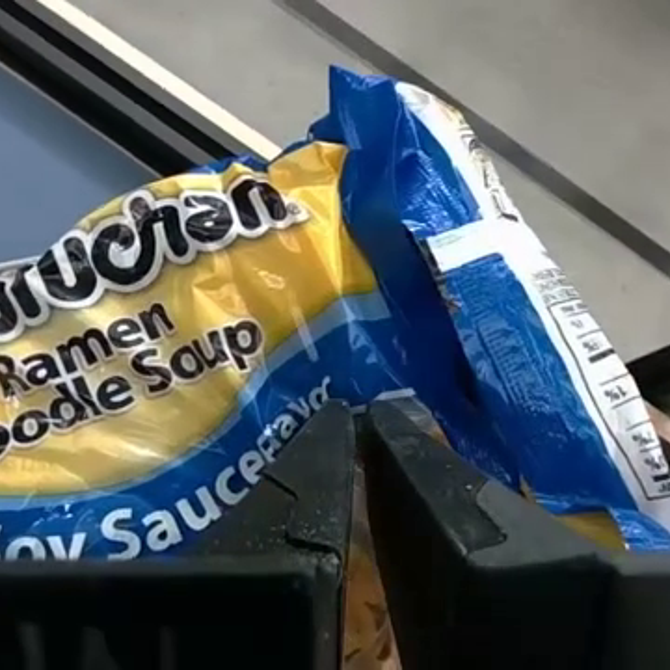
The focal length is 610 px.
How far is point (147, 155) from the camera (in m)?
0.221
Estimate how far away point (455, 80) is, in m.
1.501
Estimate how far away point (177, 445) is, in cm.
11.1
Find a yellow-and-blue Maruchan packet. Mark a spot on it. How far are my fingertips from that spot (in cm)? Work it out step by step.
Where the fingertips would meet: pixel (365, 437), depth ≈ 10.9 cm
Yellow-and-blue Maruchan packet: pixel (82, 393), depth ≈ 11.0 cm
Ahead = object depth − fingertip depth = 11.0 − 10.9 = 0.1 cm
Right of the fingertips ≈ -5.1 cm
Down from the fingertips ≈ -0.8 cm
Total distance = √(ahead² + right² + down²) = √(0.1² + (-5.1)² + (-0.8)²) = 5.2 cm
